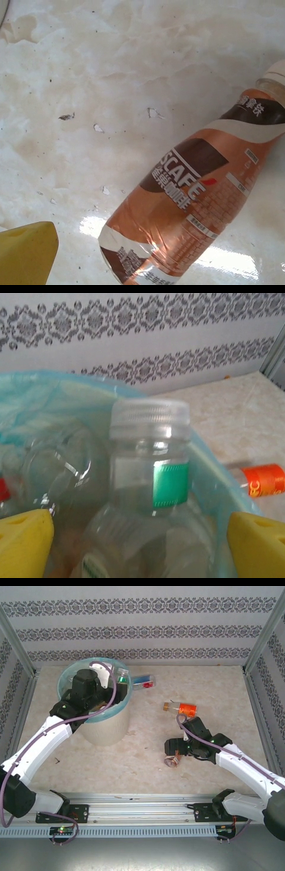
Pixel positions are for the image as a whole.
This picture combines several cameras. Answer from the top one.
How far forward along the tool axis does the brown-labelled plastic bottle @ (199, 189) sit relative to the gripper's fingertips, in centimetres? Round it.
around 2cm
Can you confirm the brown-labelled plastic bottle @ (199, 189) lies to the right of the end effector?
yes
